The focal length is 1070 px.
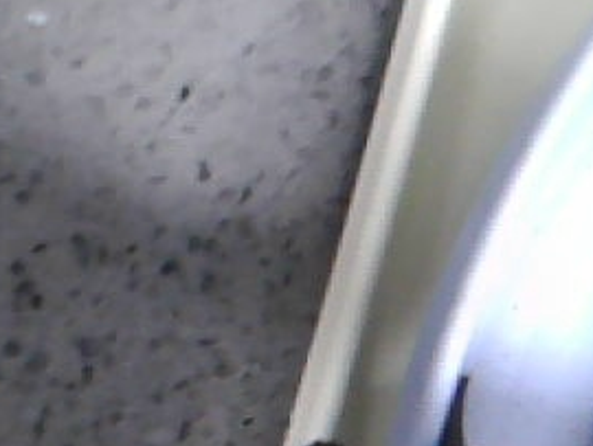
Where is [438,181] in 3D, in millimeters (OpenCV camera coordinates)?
(22, -6, 163)

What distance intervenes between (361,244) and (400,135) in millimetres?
16

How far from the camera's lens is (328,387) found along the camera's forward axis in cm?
14.2

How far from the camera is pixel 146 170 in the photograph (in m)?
0.14

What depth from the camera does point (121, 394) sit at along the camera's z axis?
139 millimetres

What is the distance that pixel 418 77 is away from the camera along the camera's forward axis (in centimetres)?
15.0

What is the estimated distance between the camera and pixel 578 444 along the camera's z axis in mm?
159

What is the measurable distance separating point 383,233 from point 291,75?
2.5 centimetres

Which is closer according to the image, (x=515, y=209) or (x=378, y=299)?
(x=515, y=209)

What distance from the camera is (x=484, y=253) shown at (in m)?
0.11

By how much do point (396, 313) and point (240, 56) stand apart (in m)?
0.04

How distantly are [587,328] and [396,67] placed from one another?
49 mm

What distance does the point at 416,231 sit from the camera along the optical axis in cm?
15.9

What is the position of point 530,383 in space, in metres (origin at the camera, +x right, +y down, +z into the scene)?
(0.034, 0.023, 0.154)

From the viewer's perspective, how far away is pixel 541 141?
113 millimetres

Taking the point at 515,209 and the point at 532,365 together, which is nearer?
the point at 515,209

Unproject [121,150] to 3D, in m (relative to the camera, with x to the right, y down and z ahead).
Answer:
(-0.022, -0.009, 0.139)

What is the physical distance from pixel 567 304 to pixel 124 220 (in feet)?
0.22

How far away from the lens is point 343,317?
14.4 centimetres
